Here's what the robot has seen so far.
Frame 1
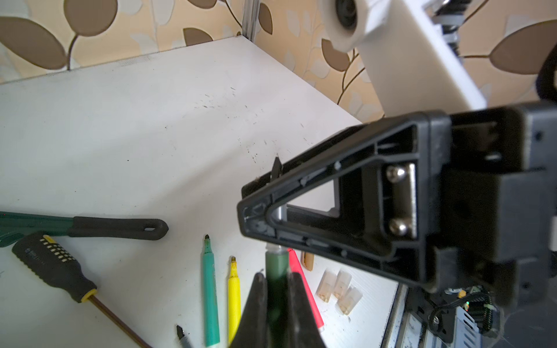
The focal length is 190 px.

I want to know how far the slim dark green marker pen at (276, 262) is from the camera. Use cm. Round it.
9 centimetres
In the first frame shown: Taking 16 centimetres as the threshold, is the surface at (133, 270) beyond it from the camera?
yes
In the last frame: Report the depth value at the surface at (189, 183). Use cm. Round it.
32 centimetres
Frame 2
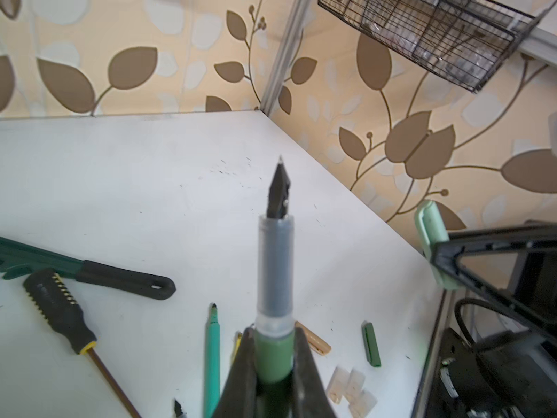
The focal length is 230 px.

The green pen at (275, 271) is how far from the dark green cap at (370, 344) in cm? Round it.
36 centimetres
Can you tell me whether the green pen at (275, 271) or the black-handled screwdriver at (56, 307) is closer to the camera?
the green pen
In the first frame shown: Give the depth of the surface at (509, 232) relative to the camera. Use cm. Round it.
6 centimetres
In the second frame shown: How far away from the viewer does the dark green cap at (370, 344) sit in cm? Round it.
35 centimetres
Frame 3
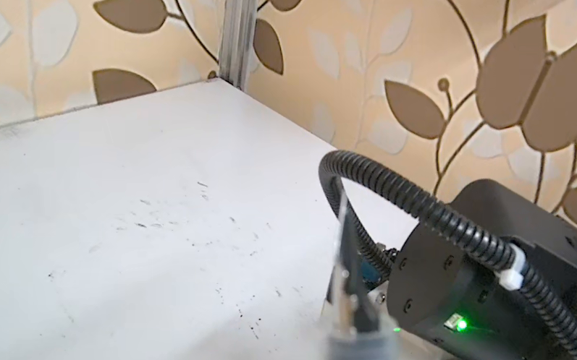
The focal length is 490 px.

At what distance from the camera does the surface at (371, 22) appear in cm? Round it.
71 centimetres
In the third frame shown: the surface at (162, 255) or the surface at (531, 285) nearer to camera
the surface at (531, 285)
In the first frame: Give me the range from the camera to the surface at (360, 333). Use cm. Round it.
26 centimetres
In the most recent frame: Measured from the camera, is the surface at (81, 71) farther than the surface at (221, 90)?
no
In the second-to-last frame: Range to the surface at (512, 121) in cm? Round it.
47 centimetres
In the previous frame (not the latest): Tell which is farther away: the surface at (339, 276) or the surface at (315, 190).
the surface at (315, 190)
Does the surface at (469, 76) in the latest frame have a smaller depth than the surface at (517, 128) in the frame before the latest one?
no
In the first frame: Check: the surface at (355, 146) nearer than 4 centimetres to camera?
no
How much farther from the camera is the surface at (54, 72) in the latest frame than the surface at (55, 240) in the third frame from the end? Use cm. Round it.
43 centimetres
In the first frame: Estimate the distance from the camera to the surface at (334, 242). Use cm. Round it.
9 centimetres
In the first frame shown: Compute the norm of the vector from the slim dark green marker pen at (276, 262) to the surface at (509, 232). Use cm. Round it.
8 centimetres
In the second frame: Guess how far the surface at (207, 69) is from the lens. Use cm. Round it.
60 centimetres
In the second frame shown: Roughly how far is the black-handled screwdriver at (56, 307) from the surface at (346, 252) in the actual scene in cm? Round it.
44 centimetres
